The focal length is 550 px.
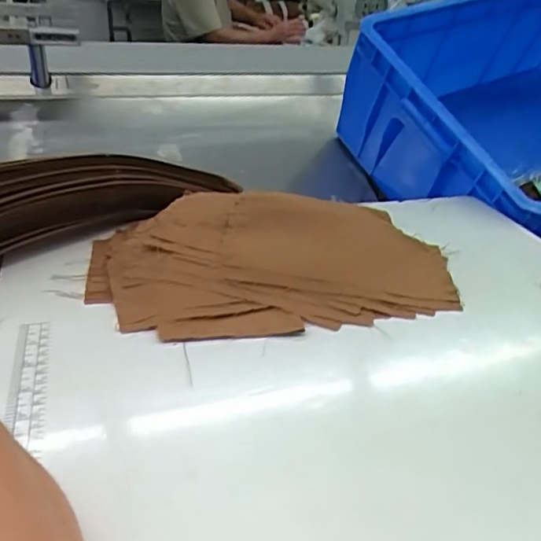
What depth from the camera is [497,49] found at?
96.0 centimetres

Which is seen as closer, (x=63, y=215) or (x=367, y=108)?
(x=63, y=215)

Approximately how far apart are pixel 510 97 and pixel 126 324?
895 millimetres

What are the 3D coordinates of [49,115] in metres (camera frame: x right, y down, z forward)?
(-0.319, -0.224, 0.800)

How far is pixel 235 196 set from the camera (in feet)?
1.768

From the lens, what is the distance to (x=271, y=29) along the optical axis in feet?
7.907

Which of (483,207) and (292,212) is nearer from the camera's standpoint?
(292,212)

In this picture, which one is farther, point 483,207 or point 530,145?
point 530,145

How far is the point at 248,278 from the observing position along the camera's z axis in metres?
0.460

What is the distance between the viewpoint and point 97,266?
0.477 m

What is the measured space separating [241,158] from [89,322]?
56.2cm

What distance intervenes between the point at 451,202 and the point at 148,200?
359 millimetres

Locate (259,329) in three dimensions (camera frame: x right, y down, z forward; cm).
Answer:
(-0.9, 4.5, 41.8)

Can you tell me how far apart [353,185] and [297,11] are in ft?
5.948

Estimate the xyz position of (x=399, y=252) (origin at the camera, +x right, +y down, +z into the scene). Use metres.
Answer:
(0.121, -0.017, 0.517)

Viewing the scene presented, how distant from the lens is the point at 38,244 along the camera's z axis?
0.506 metres

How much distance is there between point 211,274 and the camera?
458mm

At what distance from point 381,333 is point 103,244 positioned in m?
0.266

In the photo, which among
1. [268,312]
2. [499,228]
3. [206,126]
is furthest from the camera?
[206,126]

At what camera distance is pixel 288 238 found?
0.503 meters

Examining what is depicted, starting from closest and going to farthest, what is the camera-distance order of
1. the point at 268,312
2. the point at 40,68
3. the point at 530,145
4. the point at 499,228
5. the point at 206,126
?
the point at 268,312 < the point at 499,228 < the point at 40,68 < the point at 206,126 < the point at 530,145

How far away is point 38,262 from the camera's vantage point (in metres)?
0.483

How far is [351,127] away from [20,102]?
0.498 m
